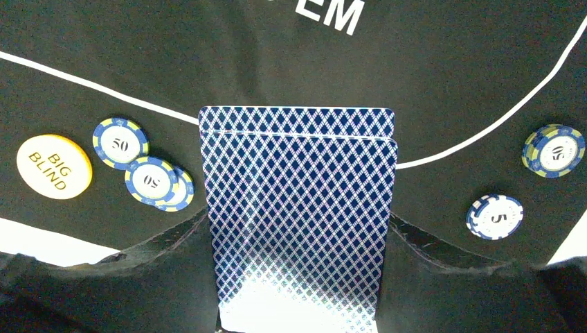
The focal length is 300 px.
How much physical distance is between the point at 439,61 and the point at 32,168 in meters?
0.309

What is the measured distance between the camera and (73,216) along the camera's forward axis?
9.48 inches

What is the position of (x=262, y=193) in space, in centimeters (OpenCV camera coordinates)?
(-1.1, 0.9, 10.0)

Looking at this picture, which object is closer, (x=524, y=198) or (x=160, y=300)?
(x=160, y=300)

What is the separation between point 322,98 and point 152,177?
141mm

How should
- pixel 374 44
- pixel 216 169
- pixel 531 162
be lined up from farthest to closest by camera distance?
1. pixel 531 162
2. pixel 374 44
3. pixel 216 169

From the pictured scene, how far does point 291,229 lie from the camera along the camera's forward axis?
4.04 inches

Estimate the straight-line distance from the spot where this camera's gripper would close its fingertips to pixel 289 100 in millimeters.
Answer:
94

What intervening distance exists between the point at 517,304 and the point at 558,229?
29.4cm

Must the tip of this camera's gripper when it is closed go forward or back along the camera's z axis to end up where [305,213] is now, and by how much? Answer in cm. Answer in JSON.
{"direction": "back", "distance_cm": 4.9}

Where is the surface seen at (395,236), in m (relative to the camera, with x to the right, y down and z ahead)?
(0.031, 0.022, 0.093)

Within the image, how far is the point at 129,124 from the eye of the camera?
0.215 metres

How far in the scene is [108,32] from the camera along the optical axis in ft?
0.644

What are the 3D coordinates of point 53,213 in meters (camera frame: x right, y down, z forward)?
(-0.197, 0.038, 0.239)

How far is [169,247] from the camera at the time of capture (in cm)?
8.6

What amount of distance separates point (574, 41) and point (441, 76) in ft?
0.309

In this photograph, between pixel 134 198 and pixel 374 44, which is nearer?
pixel 374 44

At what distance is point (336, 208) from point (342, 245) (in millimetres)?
14

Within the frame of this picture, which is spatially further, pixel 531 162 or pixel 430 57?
pixel 531 162

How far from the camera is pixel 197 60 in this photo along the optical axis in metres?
0.204

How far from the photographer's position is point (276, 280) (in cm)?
10.9

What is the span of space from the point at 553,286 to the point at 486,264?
0.027 m

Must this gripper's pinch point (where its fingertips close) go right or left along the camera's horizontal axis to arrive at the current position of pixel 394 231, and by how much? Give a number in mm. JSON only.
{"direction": "right", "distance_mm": 33}

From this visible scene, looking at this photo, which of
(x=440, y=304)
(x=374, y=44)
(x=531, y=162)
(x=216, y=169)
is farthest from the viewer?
(x=531, y=162)

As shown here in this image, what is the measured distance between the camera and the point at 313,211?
0.328ft

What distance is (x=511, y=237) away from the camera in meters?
0.261

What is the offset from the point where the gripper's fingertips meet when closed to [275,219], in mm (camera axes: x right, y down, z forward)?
(-6, 0, -47)
